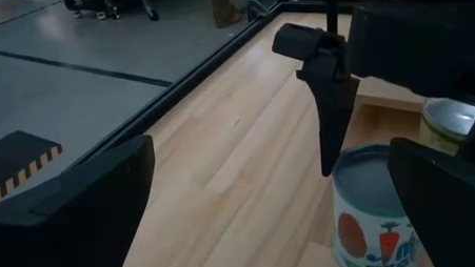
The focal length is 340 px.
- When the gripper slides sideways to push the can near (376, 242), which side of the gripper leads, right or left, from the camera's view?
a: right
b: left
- a
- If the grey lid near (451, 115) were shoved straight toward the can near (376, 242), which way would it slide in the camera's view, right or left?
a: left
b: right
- a
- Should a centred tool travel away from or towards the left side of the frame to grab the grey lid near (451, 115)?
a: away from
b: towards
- a
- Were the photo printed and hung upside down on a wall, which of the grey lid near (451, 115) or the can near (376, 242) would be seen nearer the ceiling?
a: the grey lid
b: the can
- b
